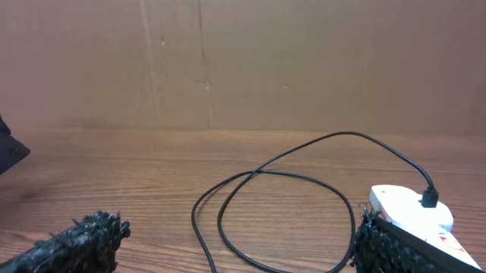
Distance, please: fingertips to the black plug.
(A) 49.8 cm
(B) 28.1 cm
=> B
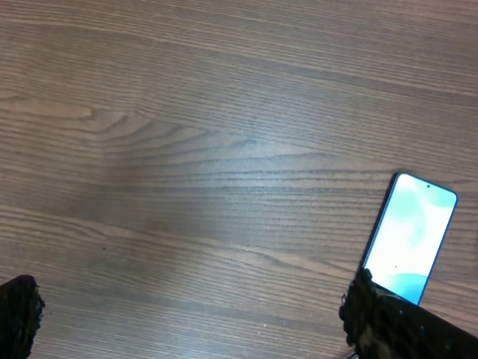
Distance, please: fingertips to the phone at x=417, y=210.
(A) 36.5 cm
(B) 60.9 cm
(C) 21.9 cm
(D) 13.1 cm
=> A
